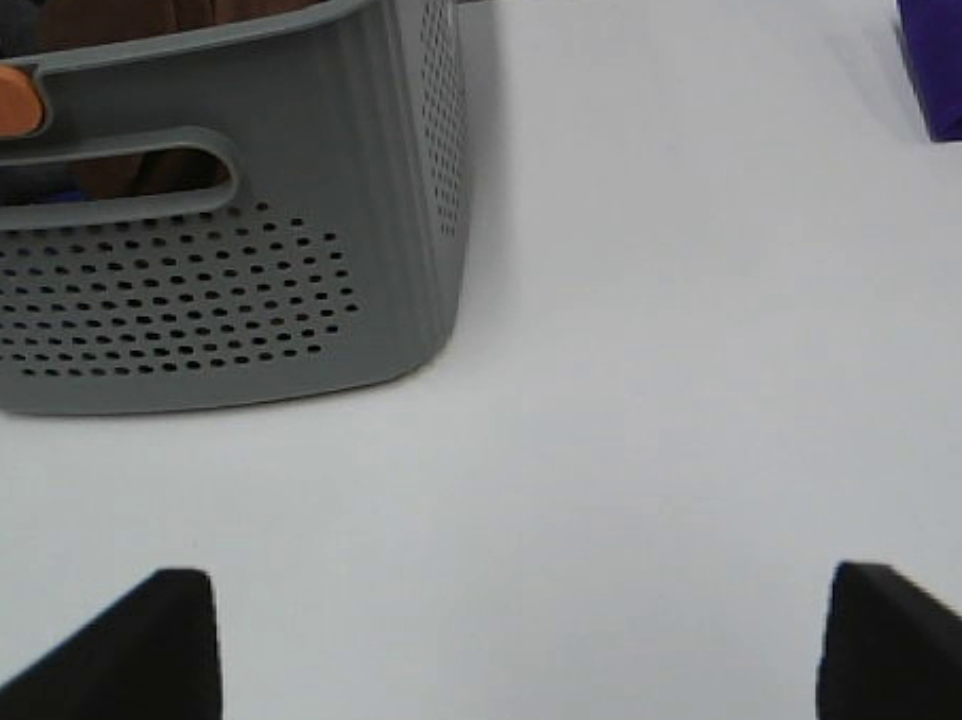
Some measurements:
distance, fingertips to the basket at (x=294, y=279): 315 millimeters.
